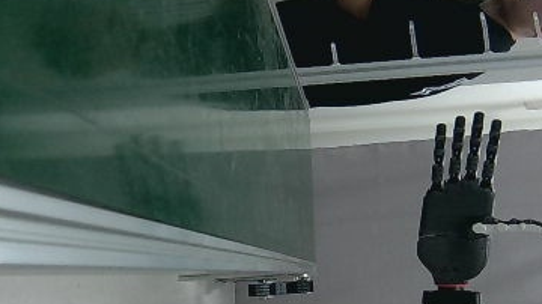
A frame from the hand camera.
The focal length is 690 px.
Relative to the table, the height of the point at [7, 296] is 0 centimetres.
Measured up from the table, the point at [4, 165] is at 20 centimetres.
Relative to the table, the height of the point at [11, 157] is 20 centimetres.
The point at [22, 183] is 20 centimetres above the table.
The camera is 29 centimetres above the table.
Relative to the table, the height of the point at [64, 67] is 20 centimetres.
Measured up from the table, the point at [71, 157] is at 20 centimetres.
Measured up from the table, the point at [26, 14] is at 20 centimetres.
